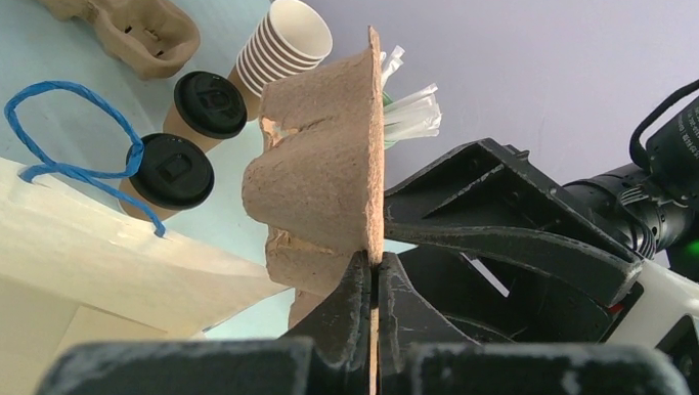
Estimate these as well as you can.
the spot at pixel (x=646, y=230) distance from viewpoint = 21.8 centimeters
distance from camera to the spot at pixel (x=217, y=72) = 69.9 centimeters
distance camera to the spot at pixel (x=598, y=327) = 18.9 centimeters
